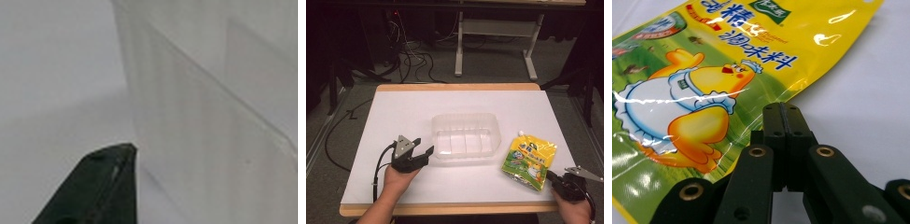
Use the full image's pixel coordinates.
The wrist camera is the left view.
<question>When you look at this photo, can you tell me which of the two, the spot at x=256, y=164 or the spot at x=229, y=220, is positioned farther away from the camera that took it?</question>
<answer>the spot at x=229, y=220</answer>
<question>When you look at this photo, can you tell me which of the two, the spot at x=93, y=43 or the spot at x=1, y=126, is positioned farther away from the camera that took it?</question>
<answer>the spot at x=93, y=43</answer>
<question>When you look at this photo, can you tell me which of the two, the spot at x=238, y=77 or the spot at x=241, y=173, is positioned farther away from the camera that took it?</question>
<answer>the spot at x=238, y=77</answer>
